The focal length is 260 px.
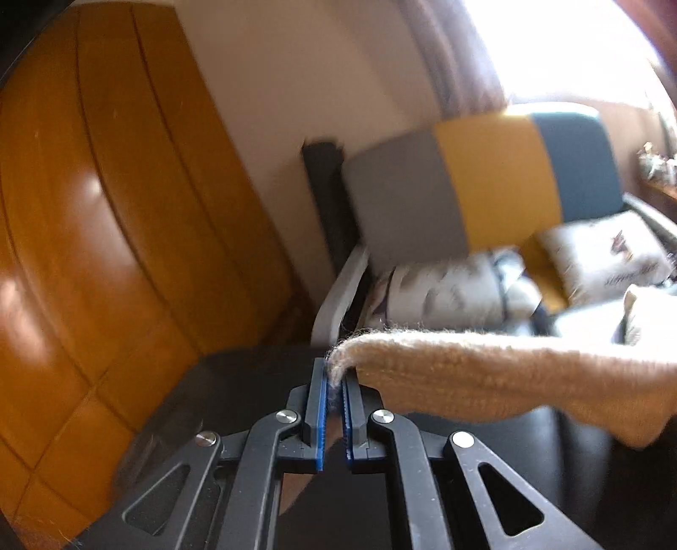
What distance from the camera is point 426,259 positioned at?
0.87m

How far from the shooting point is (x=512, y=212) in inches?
26.98

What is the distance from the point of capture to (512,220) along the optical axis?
27.42 inches

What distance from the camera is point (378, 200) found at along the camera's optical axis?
872mm

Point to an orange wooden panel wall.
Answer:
[85,212]

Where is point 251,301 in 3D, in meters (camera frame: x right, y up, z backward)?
(-0.358, -0.026, -1.116)

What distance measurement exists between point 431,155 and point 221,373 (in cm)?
92.4

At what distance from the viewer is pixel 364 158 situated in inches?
33.27

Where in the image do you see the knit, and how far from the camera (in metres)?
(487, 372), 0.101 metres

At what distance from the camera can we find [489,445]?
0.24 m

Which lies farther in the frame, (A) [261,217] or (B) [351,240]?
(A) [261,217]

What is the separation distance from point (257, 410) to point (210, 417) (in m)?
0.14

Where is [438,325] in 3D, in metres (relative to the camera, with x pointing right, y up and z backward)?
(0.266, -0.076, -0.625)

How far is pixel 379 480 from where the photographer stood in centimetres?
26.9

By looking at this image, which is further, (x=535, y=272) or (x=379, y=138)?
(x=379, y=138)

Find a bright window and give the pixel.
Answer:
(571, 47)

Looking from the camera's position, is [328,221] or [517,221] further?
[328,221]

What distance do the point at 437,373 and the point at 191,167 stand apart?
3.698ft

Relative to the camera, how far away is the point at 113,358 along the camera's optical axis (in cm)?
53.9

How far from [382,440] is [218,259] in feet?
3.41
